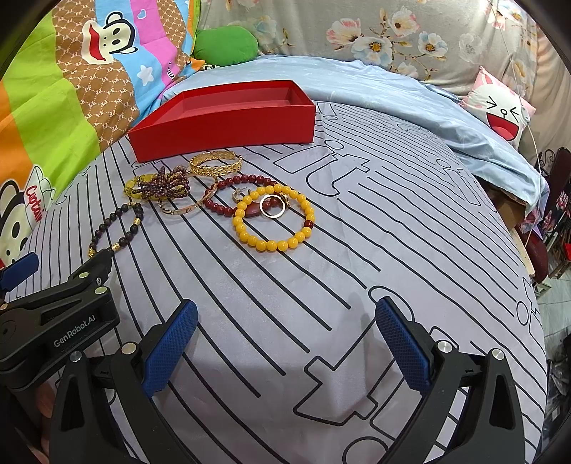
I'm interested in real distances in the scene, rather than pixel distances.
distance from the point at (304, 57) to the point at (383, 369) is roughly 1276 millimetres
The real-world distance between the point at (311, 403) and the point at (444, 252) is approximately 154 millimetres.
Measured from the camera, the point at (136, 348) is 62 millimetres away.
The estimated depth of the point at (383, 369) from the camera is 101 millimetres.
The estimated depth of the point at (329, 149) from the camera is 252 millimetres.
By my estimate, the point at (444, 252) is 152 millimetres from the camera.
